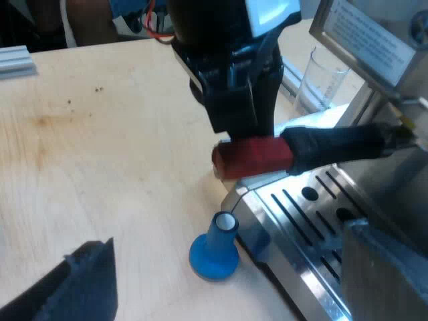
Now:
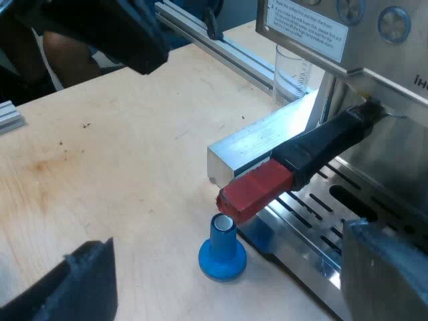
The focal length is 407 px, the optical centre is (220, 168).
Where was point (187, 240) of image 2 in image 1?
[181, 230]
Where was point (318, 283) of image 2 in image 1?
[309, 304]
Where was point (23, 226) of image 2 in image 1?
[14, 179]
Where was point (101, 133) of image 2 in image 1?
[113, 101]
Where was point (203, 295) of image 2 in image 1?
[187, 291]
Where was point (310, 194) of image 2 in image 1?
[316, 212]
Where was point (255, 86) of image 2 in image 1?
hidden
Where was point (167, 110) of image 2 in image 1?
[184, 93]
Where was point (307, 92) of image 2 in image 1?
[330, 107]
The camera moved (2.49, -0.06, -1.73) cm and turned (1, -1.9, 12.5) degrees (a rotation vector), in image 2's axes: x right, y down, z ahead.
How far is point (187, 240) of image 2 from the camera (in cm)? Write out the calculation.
Same point in image 1: (181, 230)
Lens distortion: small
Corrected for the turn = (181, 230) rotated by (-1, 1.9, -12.5) degrees = (209, 243)
Disparity in x = 209 - 187 = 22 px
Pixels from centre = 209 - 220 = -11 px
Depth = (focal length * move right - pixels from centre * move ahead) / disparity = (407 * 2.49 - (-11) * (-1.73)) / 22 = (1013.43 - 19.03) / 22 = 994.4 / 22 = 45.2 cm
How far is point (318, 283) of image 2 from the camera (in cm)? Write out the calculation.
Same point in image 1: (309, 304)
Lens distortion: small
Corrected for the turn = (309, 304) rotated by (-1, 1.9, -12.5) degrees = (352, 289)
Disparity in x = 352 - 318 = 34 px
Pixels from centre = 352 - 220 = 132 px
Depth = (focal length * move right - pixels from centre * move ahead) / disparity = (407 * 2.49 - 132 * (-1.73)) / 34 = (1013.43 - (-228.36)) / 34 = 1241.79 / 34 = 36.5 cm
